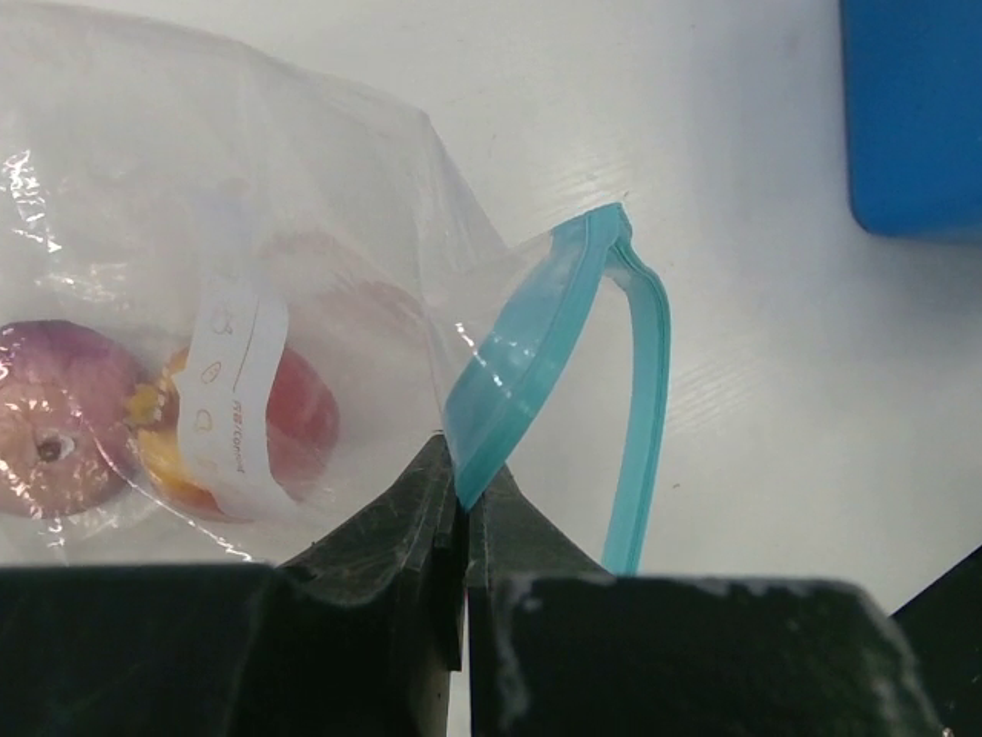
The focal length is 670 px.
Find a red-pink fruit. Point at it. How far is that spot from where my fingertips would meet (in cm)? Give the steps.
Where the fingertips would meet: at (469, 450), depth ≈ 14.9 cm
Red-pink fruit: at (23, 433), depth ≈ 24.8 cm
Ahead = object depth - fingertip depth = 24.8 - 14.9 = 9.9 cm
Right of the fingertips ≈ -17.1 cm
Down from the fingertips ≈ 0.5 cm
Distance = sqrt(ahead^2 + right^2 + down^2) = sqrt(9.9^2 + (-17.1)^2 + 0.5^2) = 19.8 cm
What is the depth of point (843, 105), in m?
0.422
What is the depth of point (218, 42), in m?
0.308
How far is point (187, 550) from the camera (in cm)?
27.1
